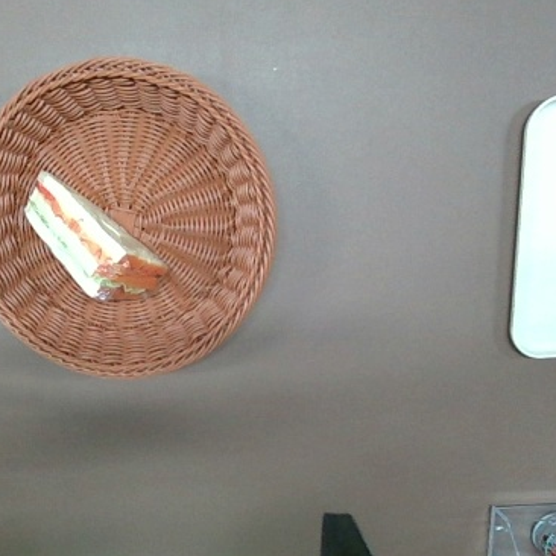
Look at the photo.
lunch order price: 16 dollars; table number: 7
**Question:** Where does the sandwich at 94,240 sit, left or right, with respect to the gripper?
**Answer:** Left

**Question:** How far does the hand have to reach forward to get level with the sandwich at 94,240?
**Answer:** 34.9 cm

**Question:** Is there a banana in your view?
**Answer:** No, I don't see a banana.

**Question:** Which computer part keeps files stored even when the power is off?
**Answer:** The storage drive, such as an SSD

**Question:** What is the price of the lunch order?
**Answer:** 16 dollars

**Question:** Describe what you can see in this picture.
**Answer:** A wrapped sandwich lies in a round brown woven basket on a grey-brown surface, with part of a white tray at the right edge and a clear object in the bottom right corner.

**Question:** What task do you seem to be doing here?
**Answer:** Possibly moving a sandwich between basket and tray

